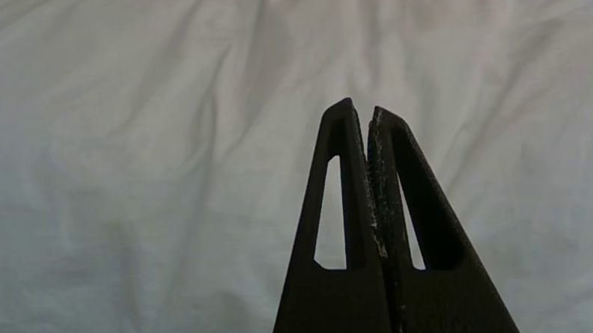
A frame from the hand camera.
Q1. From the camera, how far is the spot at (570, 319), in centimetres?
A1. 34.3

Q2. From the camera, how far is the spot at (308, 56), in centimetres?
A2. 45.8

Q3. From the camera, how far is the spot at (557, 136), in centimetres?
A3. 37.3

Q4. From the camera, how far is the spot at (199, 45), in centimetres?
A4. 51.1

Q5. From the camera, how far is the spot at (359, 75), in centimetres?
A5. 43.6

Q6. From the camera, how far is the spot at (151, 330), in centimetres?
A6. 42.5

